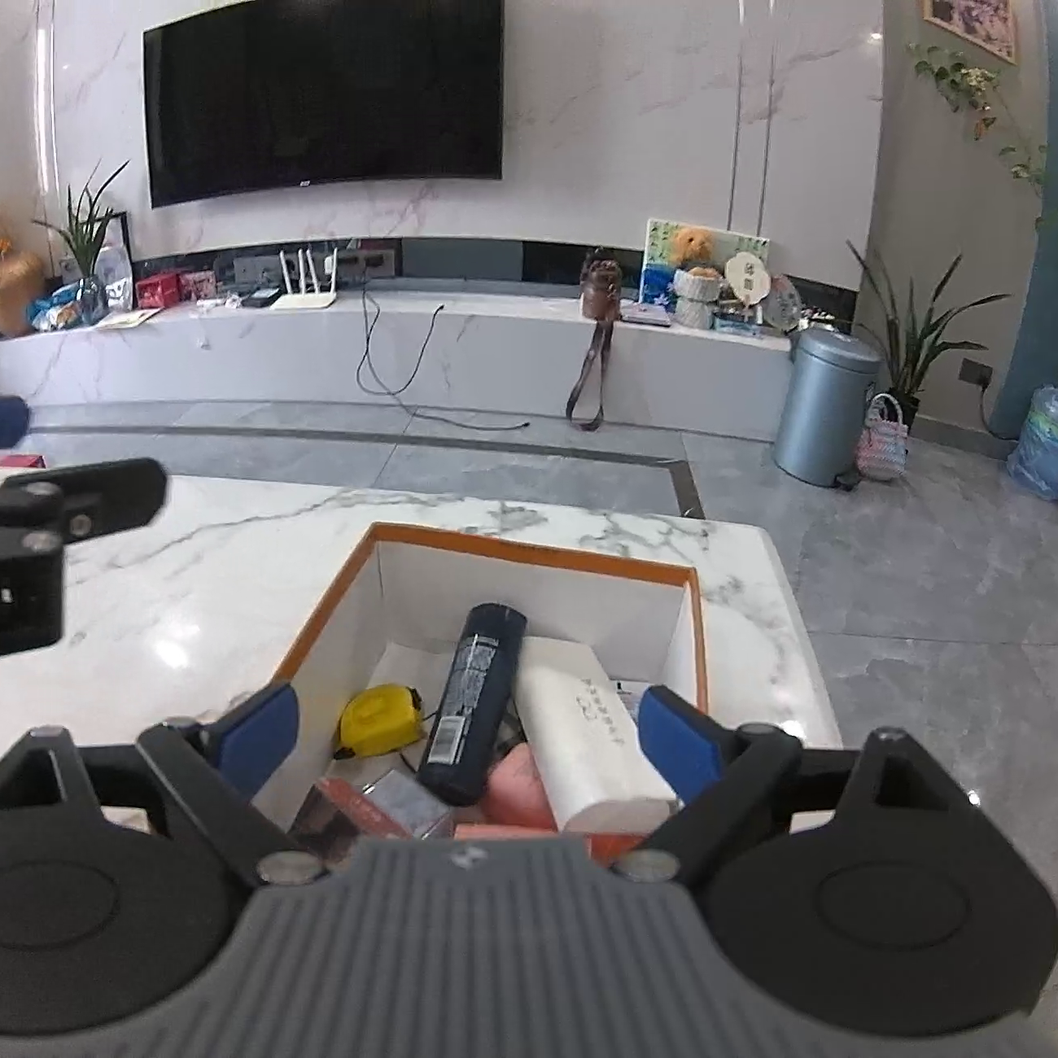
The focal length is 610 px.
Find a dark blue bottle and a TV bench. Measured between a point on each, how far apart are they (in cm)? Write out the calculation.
Dark blue bottle: pixel (470, 699), depth ≈ 34.6 cm
TV bench: pixel (397, 343), depth ≈ 167.7 cm
Gap in the image plane ≈ 70.7 cm
Depth gap = 167.7 − 34.6 = 133.1 cm
Distance = √(gap in the image plane² + depth gap²) = √(70.7² + 133.1²) = 150.7 cm
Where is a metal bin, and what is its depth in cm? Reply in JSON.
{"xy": [825, 402], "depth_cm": 135.9}
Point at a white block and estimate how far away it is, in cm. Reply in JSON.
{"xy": [593, 732], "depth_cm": 31.6}
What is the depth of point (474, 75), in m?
1.31
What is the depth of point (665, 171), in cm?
147.3
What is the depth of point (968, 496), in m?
1.47
